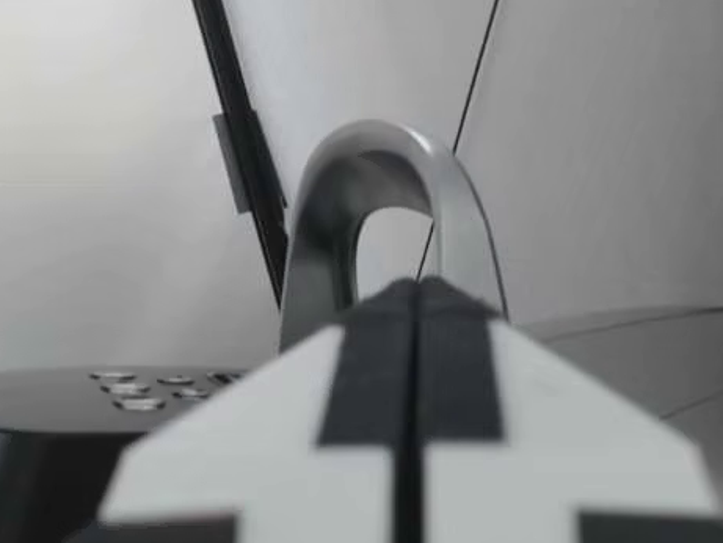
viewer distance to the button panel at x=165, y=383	0.23 m.
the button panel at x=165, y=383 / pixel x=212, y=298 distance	0.62 m.
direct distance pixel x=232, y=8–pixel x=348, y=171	0.51 m.
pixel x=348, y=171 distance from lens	0.26 m.
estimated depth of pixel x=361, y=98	0.62 m.
